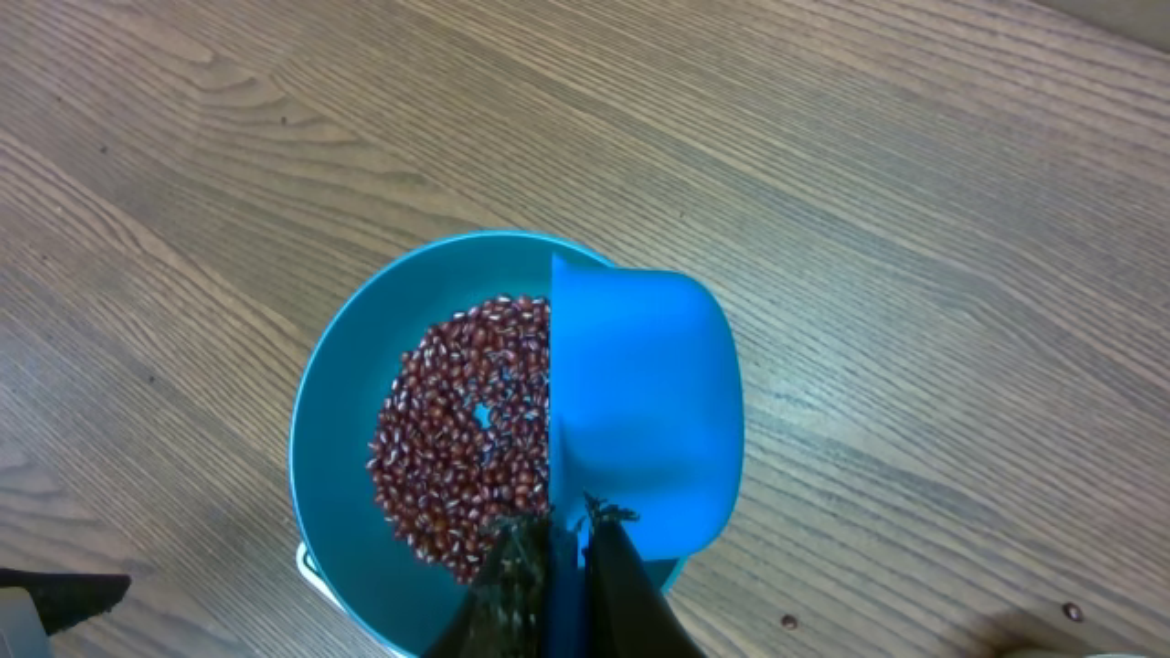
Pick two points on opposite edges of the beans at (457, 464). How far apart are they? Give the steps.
Actual size ≈ 12.2 cm
Endpoints: (457, 313), (457, 582)
Size in pixels = 582 - 313 = 269 px
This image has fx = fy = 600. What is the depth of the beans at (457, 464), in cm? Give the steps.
Distance = focal length · actual size / size in pixels = 600 · 12.2 / 269 = 27.2 cm
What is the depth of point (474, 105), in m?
0.364
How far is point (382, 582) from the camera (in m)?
0.242
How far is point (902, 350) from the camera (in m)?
0.304
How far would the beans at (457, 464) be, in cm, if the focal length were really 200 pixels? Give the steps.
Distance = focal length · actual size / size in pixels = 200 · 12.2 / 269 = 9.1 cm
